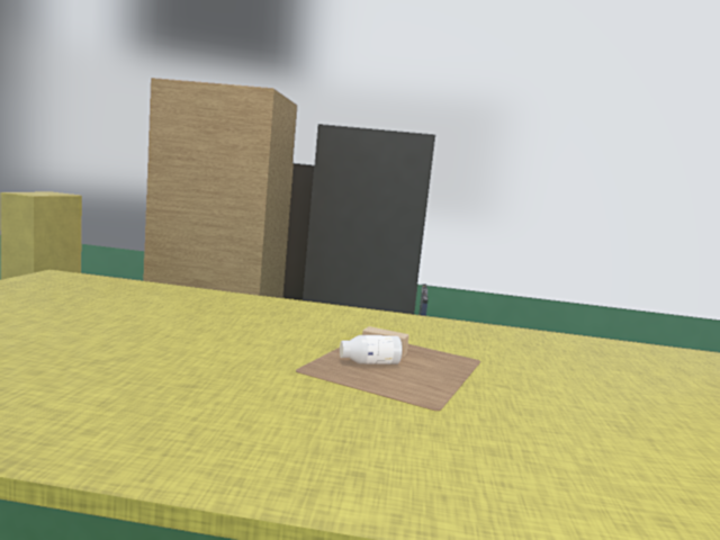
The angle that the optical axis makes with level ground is 9°.
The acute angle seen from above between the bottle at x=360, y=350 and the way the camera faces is 75°.
